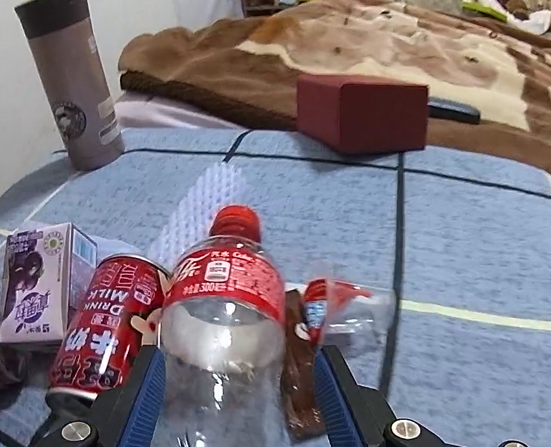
**Compute the depth of the brown wrapper at 302,379 in camera coordinates. Measure in centimetres.**
17.8

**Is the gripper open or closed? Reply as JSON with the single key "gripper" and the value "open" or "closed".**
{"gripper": "open"}

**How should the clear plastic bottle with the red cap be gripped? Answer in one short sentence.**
Grip it gently around its sides so the thin plastic doesn't get crushed.

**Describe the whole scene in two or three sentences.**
Several drink containers and packages rest on a blue cloth with dark lines, including a clear bottle with a red label, a red can and a purple and white carton. A tall tumbler and a dark red box stand farther back, in front of a brown and cream blanket. The tips of a gripper show at the bottom of the photo.

**Depth reading at the cola bottle at 222,322 (centimetres)?**
15.1

